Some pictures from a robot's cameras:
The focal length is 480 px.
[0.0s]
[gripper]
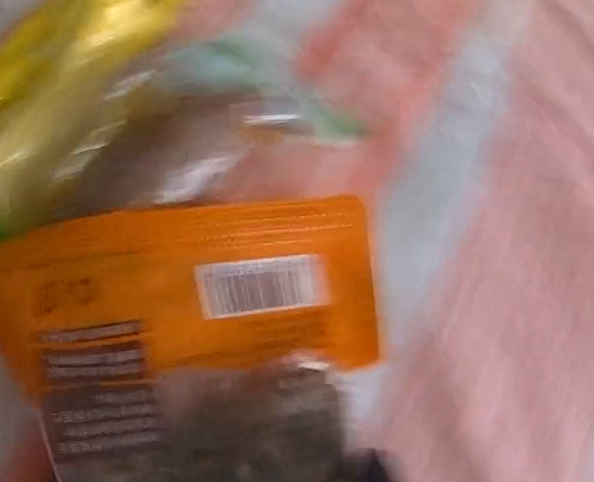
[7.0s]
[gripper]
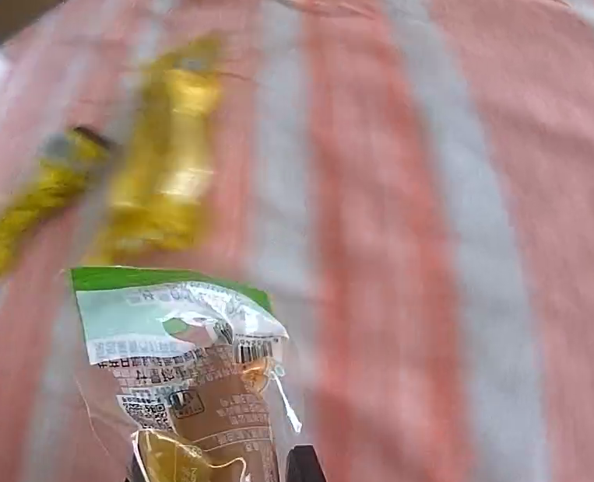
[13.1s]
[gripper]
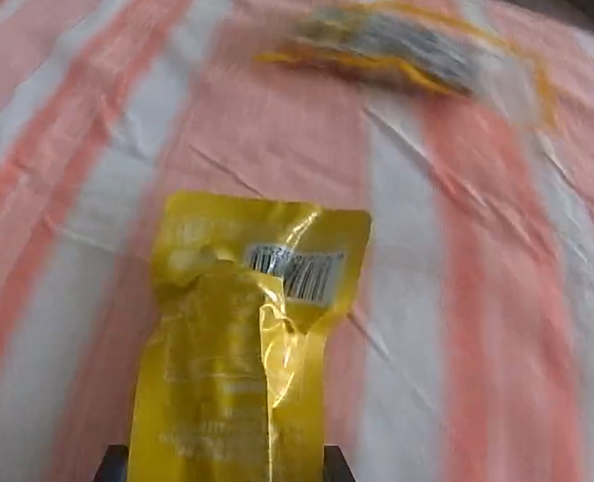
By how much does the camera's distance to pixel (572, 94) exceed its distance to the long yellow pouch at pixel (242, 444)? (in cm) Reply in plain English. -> My estimate is 15.3 cm.
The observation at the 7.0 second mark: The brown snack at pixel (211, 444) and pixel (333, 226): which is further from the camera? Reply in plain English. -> Looks like pixel (333, 226).
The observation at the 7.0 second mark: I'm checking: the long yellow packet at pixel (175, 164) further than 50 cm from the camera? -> No.
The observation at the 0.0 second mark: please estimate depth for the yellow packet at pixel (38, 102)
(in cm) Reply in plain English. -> About 8.9 cm.
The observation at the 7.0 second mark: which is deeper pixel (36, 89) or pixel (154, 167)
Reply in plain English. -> That's pixel (36, 89).
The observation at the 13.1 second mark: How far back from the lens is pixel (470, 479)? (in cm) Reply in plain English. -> That's 10.9 cm.
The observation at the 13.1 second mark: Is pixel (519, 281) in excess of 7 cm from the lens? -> Yes.
